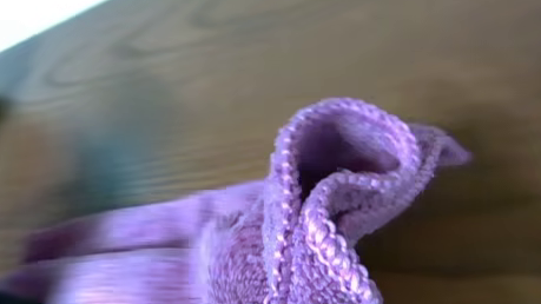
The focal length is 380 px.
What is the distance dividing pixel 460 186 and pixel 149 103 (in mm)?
234

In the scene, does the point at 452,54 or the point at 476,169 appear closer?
the point at 476,169

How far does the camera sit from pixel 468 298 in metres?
0.130

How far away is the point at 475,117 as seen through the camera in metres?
0.163

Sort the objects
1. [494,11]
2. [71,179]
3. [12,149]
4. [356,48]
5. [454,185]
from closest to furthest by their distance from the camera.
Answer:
[454,185] < [494,11] < [356,48] < [71,179] < [12,149]

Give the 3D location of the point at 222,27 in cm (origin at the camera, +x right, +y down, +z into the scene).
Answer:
(-3.7, -9.6, 30.5)

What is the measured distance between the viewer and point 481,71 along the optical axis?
0.566 ft

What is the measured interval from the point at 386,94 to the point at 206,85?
0.437 ft

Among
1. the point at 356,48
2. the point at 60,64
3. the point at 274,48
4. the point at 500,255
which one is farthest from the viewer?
the point at 60,64

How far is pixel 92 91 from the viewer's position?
36.2 centimetres

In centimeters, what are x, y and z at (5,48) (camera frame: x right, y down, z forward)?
(-36.9, -14.3, 56.7)

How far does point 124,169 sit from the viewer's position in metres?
0.276

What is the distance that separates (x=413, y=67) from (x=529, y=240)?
0.331ft

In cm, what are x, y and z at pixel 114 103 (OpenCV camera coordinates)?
(-12.9, -4.0, 33.0)

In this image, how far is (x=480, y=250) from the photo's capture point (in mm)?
136

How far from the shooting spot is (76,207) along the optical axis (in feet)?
0.924

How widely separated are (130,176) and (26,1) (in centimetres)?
36.5

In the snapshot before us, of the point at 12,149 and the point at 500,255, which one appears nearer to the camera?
the point at 500,255

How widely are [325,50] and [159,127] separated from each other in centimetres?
12.9

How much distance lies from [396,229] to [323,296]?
0.314ft

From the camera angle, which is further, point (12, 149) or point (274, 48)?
point (12, 149)

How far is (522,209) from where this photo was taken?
0.135 m

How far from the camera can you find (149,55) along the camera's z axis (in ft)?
1.120
